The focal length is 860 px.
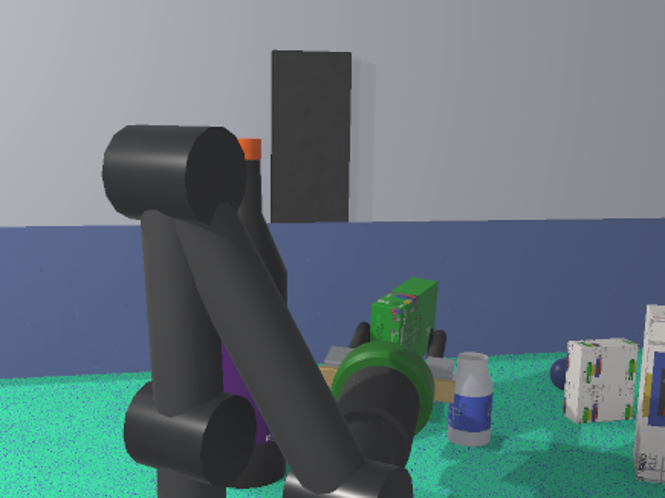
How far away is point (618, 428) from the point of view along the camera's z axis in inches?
35.79

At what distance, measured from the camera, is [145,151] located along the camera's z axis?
19.36 inches

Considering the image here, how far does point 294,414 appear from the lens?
51.0 cm

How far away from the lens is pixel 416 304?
0.81 meters

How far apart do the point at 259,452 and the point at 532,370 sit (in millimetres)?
493

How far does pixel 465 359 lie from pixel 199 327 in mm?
397

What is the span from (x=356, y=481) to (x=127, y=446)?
0.15 meters

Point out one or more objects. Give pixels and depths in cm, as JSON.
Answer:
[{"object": "bottle", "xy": [471, 402], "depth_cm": 84.3}]

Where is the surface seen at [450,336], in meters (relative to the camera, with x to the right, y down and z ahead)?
(0.170, 0.127, 1.240)

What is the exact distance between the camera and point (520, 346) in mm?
1268

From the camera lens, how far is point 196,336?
51.6 centimetres

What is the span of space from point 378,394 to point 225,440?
134mm

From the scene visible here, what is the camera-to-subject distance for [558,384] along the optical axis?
40.15 inches

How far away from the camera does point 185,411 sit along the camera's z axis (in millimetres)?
523

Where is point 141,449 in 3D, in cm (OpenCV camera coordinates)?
(-12.1, 12.7, 53.7)
